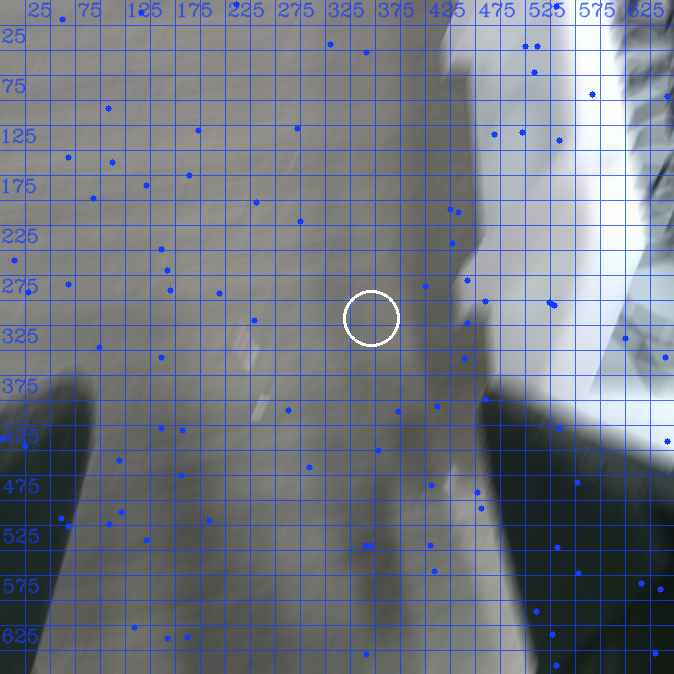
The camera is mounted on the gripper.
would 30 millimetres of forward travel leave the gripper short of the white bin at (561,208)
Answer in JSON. {"estimate": false}
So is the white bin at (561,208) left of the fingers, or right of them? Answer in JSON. {"estimate": "right"}
